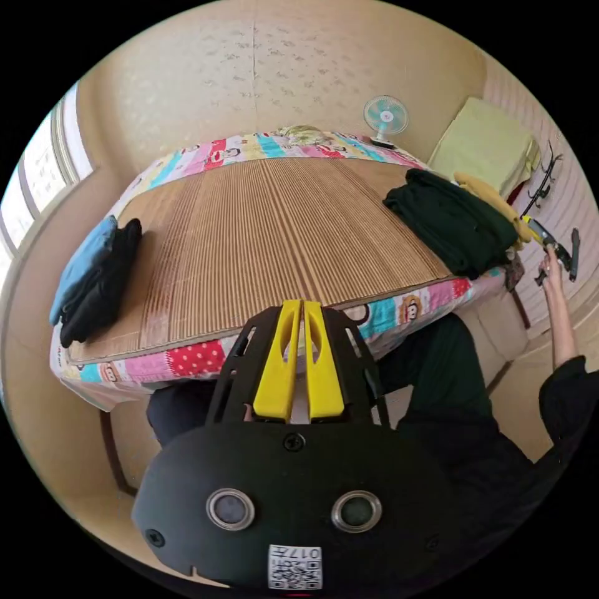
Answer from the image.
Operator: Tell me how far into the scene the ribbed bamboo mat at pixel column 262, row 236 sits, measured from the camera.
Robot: 44.8 centimeters.
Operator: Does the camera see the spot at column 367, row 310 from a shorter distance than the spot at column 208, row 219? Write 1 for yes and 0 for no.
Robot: 1
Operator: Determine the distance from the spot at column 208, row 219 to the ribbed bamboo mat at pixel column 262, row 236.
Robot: 22.9 centimeters.
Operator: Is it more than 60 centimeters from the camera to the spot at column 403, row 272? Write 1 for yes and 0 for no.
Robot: 0
